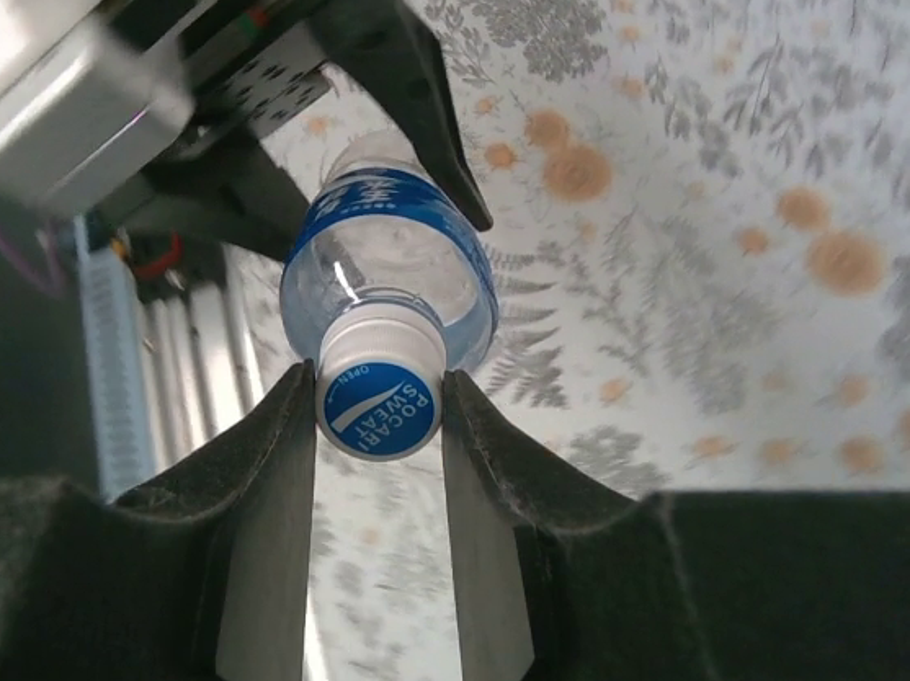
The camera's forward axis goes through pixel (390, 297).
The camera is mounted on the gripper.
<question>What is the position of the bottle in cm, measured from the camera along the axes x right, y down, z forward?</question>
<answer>[0.0, 0.0, 15.7]</answer>
